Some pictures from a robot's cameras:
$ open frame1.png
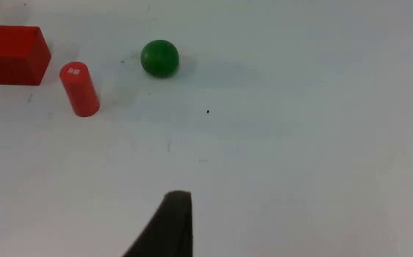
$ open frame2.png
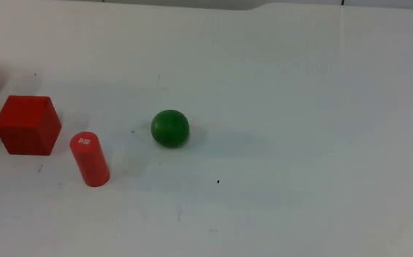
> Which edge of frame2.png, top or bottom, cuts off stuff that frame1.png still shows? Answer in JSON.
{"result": "bottom"}
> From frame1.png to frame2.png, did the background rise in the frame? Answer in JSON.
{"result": "no"}
